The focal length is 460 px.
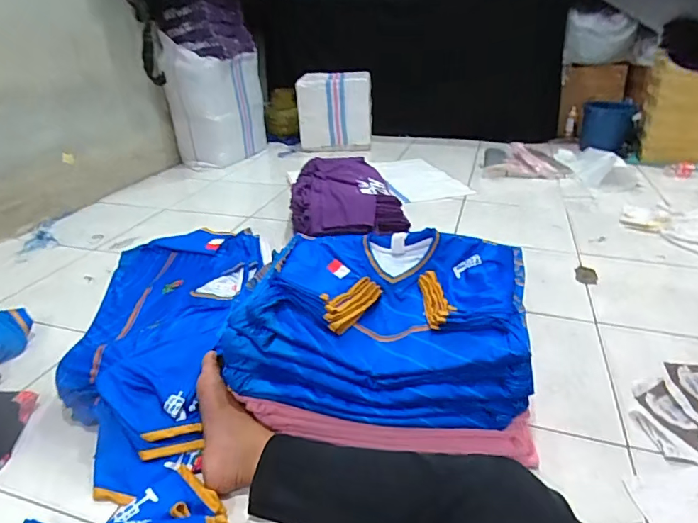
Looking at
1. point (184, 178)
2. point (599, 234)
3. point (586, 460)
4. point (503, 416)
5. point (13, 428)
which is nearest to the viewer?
point (503, 416)

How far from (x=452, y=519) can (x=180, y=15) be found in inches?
109.30

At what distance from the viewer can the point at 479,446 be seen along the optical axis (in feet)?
2.566

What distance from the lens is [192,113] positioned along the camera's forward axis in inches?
102.40

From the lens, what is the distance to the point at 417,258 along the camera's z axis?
93.8 centimetres

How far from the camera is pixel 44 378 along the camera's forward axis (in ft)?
3.346

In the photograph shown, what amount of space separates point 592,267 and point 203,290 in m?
1.183

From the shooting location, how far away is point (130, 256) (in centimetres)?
132.8

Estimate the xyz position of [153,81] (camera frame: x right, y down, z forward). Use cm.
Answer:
(-105.9, -97.8, 247.4)

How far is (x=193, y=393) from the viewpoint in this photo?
0.841 meters

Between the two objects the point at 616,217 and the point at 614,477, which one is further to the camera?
the point at 616,217

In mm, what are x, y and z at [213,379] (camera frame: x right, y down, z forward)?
(-242, 211, 816)

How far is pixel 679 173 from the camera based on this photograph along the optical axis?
2.371 metres

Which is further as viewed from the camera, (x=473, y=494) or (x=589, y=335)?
(x=589, y=335)

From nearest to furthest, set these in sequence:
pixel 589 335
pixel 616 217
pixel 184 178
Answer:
pixel 589 335 < pixel 616 217 < pixel 184 178

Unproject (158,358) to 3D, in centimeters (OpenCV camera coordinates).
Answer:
(-37.0, 18.8, 88.7)

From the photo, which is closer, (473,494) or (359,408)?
(473,494)

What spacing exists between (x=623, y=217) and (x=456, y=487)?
162.0 centimetres

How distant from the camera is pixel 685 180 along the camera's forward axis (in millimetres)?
2330

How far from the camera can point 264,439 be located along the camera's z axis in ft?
2.545

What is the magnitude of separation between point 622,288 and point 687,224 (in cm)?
59.1

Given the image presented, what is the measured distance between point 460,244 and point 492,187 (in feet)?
4.222

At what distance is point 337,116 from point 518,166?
45.29 inches
